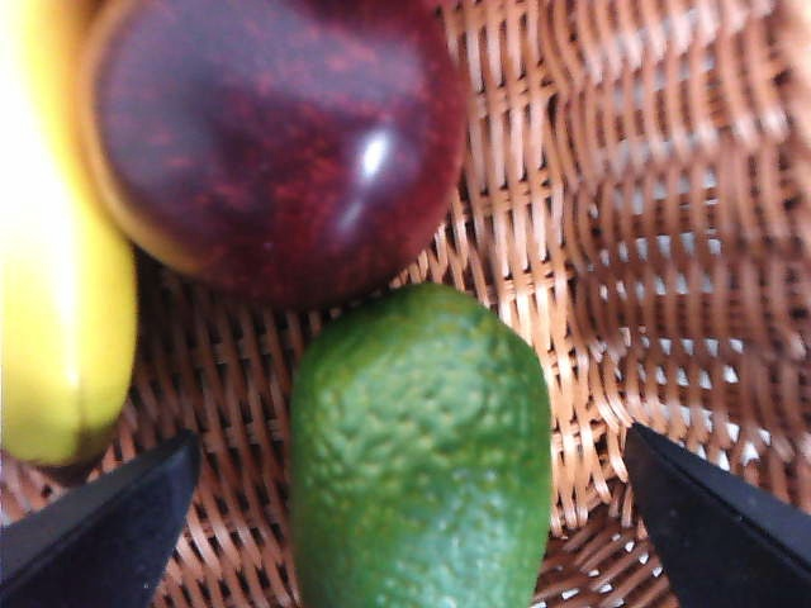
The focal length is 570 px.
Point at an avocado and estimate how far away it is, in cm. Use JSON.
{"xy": [425, 456], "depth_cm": 9.5}
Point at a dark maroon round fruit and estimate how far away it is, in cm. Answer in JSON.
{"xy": [273, 139], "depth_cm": 8.7}
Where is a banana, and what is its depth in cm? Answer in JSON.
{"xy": [57, 253], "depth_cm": 10.8}
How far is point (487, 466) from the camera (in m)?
0.098
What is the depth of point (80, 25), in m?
0.104
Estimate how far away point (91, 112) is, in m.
0.096
